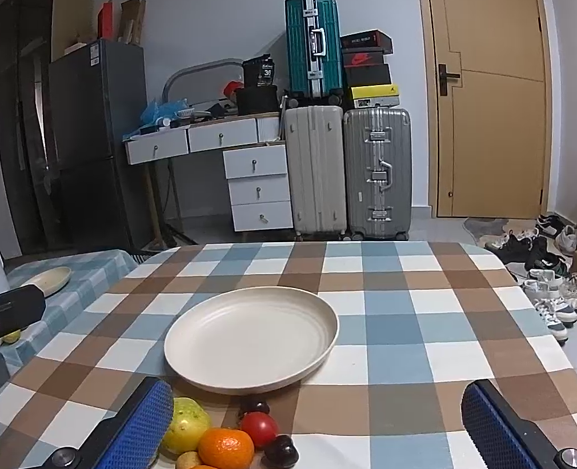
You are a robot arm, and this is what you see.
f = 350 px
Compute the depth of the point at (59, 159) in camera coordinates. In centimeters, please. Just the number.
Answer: 234.0
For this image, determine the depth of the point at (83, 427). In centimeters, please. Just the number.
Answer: 28.0
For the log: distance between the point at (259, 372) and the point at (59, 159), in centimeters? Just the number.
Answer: 280.2
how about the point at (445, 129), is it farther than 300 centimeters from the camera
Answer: No
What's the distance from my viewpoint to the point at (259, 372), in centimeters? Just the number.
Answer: 35.4
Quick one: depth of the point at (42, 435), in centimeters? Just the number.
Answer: 26.3
